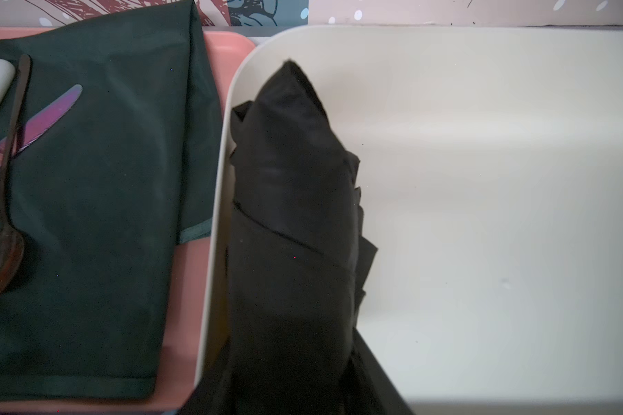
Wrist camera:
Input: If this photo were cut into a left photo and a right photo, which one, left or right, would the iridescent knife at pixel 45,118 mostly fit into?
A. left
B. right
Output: A.
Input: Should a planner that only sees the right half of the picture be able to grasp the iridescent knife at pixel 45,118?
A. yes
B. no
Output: B.
